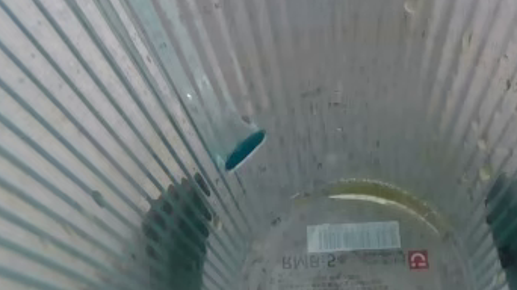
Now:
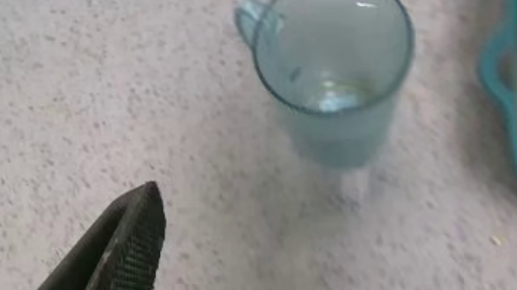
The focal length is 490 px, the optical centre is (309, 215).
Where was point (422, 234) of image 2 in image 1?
out of view
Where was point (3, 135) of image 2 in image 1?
out of view
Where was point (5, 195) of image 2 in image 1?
out of view
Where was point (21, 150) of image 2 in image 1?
out of view
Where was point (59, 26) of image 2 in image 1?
out of view
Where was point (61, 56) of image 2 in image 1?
out of view
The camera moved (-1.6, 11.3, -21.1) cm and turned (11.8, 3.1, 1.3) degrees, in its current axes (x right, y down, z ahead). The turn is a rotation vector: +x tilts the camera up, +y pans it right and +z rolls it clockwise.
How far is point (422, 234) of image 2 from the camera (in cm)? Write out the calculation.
Same point in image 1: out of view, so can't triangulate
Depth ≈ 33.3 cm
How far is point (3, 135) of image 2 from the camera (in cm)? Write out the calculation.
Same point in image 1: out of view, so can't triangulate
Depth ≈ 38.4 cm
